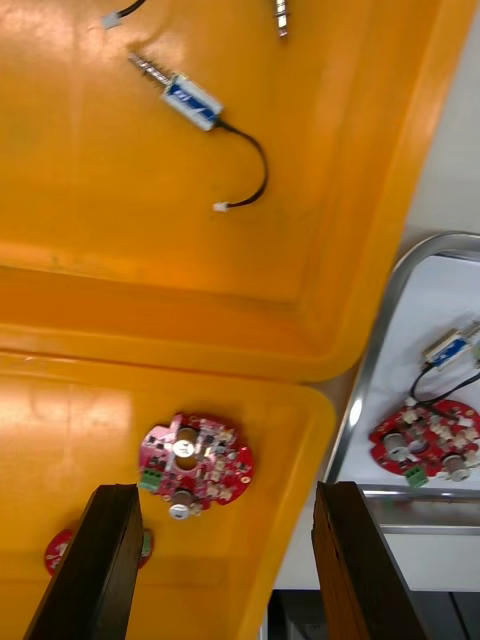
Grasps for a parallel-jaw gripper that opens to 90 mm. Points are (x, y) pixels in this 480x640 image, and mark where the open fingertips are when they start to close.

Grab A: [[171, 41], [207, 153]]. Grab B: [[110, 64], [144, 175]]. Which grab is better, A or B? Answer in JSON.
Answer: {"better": "A", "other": "misses"}

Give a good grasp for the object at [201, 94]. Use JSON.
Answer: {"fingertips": [[165, 128], [201, 65]]}

